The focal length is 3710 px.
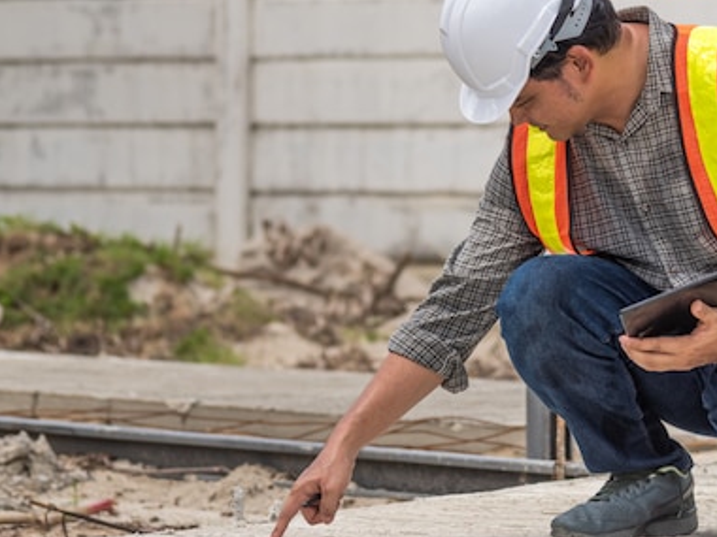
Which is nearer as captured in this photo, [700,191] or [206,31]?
[700,191]

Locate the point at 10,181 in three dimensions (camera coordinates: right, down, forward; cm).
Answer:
(-174, -43, 1859)

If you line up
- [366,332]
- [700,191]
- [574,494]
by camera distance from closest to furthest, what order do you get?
[700,191]
[574,494]
[366,332]

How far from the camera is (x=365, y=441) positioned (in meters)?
6.52

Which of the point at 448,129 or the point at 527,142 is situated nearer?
the point at 527,142

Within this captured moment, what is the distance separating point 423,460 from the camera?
381 inches

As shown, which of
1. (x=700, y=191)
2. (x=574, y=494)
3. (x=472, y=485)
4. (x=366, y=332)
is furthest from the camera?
(x=366, y=332)

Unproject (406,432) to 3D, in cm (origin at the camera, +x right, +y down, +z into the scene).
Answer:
(14, 49, 1103)

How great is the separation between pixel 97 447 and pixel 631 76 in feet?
16.0

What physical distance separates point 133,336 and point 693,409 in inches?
395

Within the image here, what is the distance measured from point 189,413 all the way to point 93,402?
49 cm

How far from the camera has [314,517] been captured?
21.3 ft

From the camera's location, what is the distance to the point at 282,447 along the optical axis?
10.1m

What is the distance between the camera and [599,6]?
20.4 feet

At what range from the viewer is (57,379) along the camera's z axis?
13225mm

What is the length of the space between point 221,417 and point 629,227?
206 inches

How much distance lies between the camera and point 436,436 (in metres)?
10.9

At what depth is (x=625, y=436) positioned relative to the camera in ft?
22.2

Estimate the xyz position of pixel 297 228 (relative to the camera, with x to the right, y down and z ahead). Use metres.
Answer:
(-0.29, -0.19, 17.65)

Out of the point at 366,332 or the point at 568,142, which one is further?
the point at 366,332

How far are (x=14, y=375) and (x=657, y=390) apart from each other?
22.7 ft

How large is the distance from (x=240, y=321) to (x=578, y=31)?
10.6 meters

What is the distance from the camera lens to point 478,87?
6204 mm
